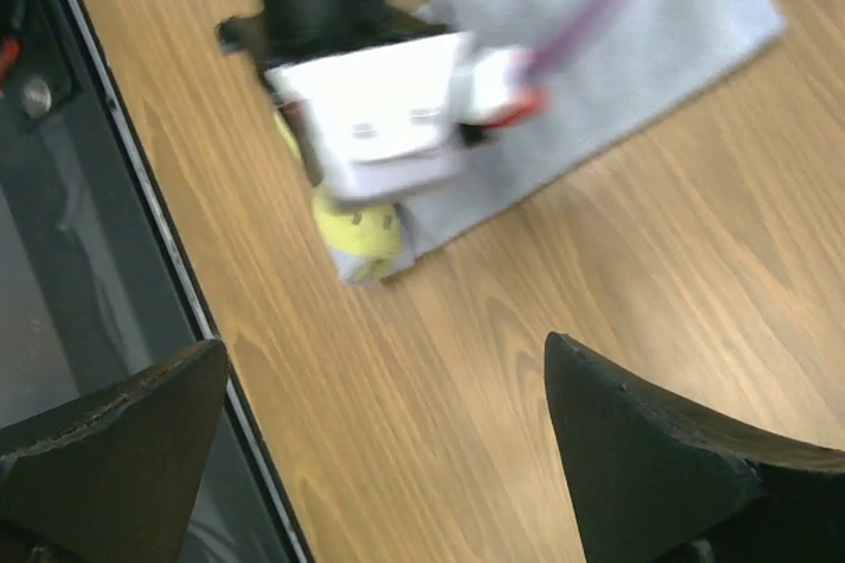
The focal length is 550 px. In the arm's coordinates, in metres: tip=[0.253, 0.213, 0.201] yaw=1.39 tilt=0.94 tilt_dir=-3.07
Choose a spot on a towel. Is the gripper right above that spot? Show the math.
Towel: pixel (698, 17)
Where the gripper would land: (497, 317)
Gap right in the picture ≈ 0.107 m
Gap up in the picture ≈ 0.150 m
Picture right, in the arm's axes = (cos(yaw), sin(yaw)) = (cos(1.39), sin(1.39)) = (0.180, 0.984)
Picture up, in the arm's axes = (-sin(yaw), cos(yaw)) = (-0.984, 0.180)
Move = gap right · picture right + gap up · picture up = 0.107 · (0.180, 0.984) + 0.150 · (-0.984, 0.180) = (-0.128, 0.132) m
New position = tip + move = (0.253, 0.213) + (-0.128, 0.132) = (0.125, 0.345) m
Distance to move = √((-0.128)² + 0.132²) = 0.184 m
Lined up (within 0.02 m)? 0.184 ≥ 0.02, so no
